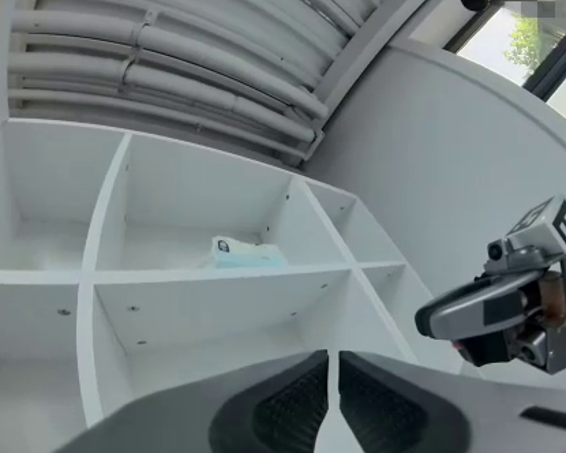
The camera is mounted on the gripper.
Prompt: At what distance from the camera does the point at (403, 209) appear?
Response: ~88.5cm.

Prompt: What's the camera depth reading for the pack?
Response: ~32.3cm.

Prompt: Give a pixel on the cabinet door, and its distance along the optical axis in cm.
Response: No cabinet door in view, so I can't say.

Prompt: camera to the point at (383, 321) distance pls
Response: ~31.1cm.

